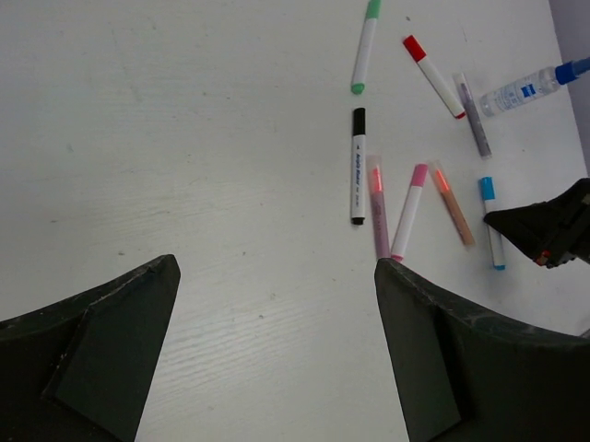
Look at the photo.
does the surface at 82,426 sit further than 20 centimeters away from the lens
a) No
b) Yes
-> a)
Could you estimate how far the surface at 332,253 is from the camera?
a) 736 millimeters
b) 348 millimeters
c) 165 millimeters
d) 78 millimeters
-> b)
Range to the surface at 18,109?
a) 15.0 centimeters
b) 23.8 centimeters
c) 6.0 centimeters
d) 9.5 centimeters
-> b)
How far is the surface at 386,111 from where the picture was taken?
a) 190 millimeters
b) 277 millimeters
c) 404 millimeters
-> c)
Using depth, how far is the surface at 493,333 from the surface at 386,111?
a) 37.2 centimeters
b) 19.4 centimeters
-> a)
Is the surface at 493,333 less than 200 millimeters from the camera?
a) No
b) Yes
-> b)
